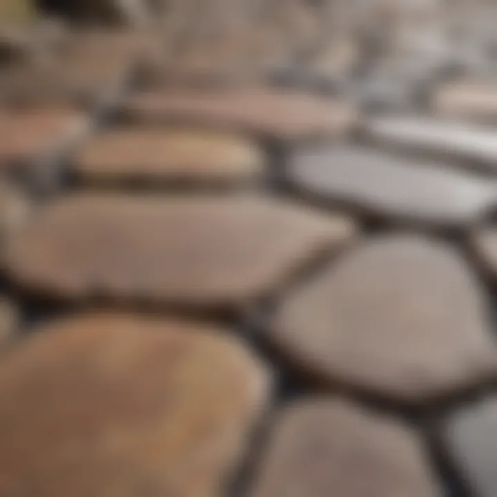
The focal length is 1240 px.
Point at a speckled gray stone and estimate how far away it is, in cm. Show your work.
Location: (391, 186)
Edges: (290, 165), (488, 205)
Apparent size = √((488 - 290)² + (205 - 165)²) = 202 px
True size ≈ 26.4 cm
Depth = focal length · true size / apparent size = 1240 · 26.4 / 202 = 162.1 cm
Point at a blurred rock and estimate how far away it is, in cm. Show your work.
Location: (171, 247)
Edges: (8, 258), (353, 233)
Apparent size = √((353 - 8)² + (258 - 233)²) = 346 px
True size ≈ 40.4 cm
Depth = focal length · true size / apparent size = 1240 · 40.4 / 346 = 144.8 cm
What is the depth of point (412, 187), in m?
1.62
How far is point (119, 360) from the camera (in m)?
1.25
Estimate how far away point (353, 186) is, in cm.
162.2
